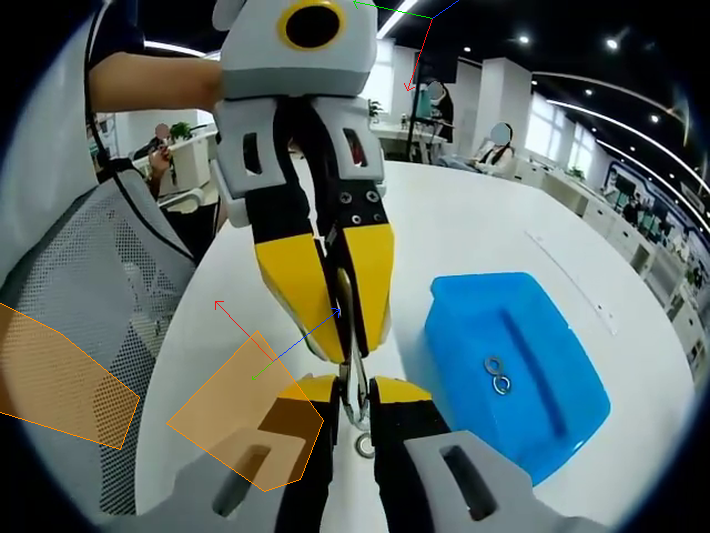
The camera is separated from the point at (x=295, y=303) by 7.5 centimeters.
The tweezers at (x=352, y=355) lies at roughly 8.6 centimeters from the camera.
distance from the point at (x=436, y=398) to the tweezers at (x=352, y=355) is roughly 10.9 centimeters
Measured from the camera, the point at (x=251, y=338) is 18.1 centimeters away.
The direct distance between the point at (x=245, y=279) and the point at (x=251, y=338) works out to 8.1 centimeters.
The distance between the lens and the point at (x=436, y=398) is 15.1 centimeters.
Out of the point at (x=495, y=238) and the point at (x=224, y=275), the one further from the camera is the point at (x=495, y=238).
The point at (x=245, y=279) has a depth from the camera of 23.7 centimeters.
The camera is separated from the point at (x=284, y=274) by 7.5 centimeters.
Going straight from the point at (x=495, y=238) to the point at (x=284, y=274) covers 39.2 centimeters.
